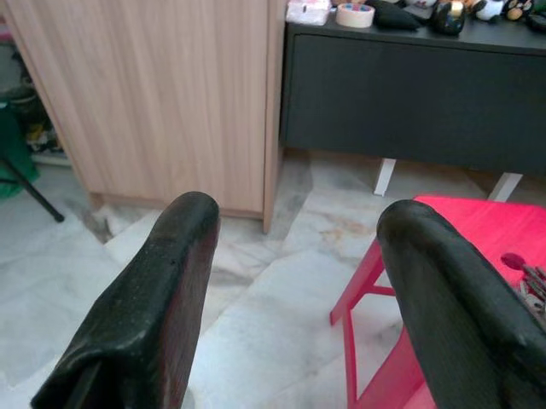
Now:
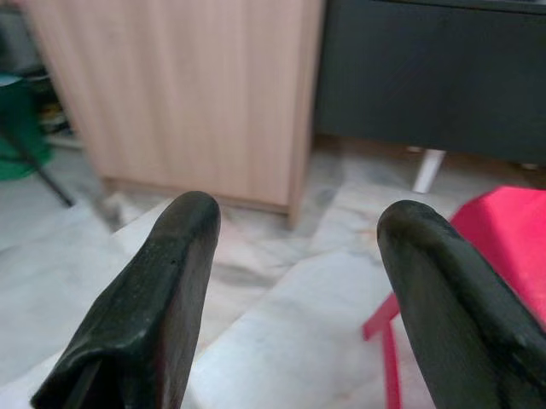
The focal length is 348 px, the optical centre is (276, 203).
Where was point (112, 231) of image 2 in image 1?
[102, 242]
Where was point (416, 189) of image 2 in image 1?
[376, 192]
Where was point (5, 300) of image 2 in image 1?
[7, 310]
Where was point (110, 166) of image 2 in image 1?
[98, 183]
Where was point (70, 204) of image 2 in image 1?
[60, 219]
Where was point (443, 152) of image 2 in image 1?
[395, 160]
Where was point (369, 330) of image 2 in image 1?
[334, 317]
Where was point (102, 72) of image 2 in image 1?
[91, 101]
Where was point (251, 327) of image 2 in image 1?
[233, 321]
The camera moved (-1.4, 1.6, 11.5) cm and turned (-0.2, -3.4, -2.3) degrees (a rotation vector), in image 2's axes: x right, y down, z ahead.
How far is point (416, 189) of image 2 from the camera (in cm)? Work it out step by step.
Match in image 1: (376, 192)
Lens distortion: small
Corrected for the turn = (376, 192) rotated by (0.2, 3.4, 2.3) degrees = (399, 195)
Disparity in x = 399 − 416 = -17 px
Pixels from centre = 399 − 276 = 123 px
Depth = (focal length × move right − pixels from centre × move ahead) ÷ disparity = (348 × (-1.4) − 123 × 11.5) ÷ (-17) = (-487.2 − 1414.5) ÷ (-17) = -1901.7 ÷ (-17) = 111.9 cm
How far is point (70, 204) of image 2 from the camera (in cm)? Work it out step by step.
Match in image 1: (60, 219)
Lens distortion: small
Corrected for the turn = (60, 219) rotated by (0.2, 3.4, 2.3) degrees = (87, 209)
Disparity in x = 87 − 70 = 17 px
Pixels from centre = 87 − 276 = -189 px
Depth = (focal length × move right − pixels from centre × move ahead) ÷ disparity = (348 × (-1.4) − (-189) × 11.5) ÷ 17 = (-487.2 − (-2173.5)) ÷ 17 = 1686.3 ÷ 17 = 99.2 cm
